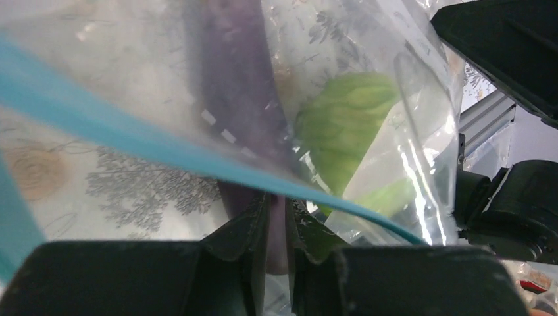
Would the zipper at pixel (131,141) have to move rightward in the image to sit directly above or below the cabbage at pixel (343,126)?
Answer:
yes
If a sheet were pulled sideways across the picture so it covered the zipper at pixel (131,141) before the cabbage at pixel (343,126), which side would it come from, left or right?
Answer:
left
